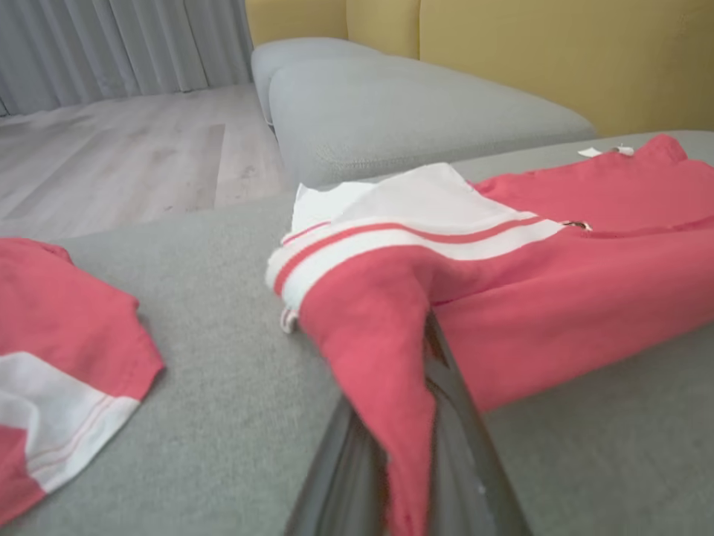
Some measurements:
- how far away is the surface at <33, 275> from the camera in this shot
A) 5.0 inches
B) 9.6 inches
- B
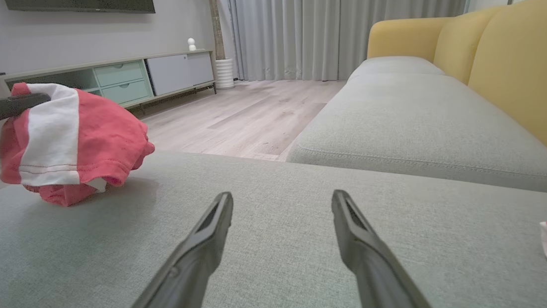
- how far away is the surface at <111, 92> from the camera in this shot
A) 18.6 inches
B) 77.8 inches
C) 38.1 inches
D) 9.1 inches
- B
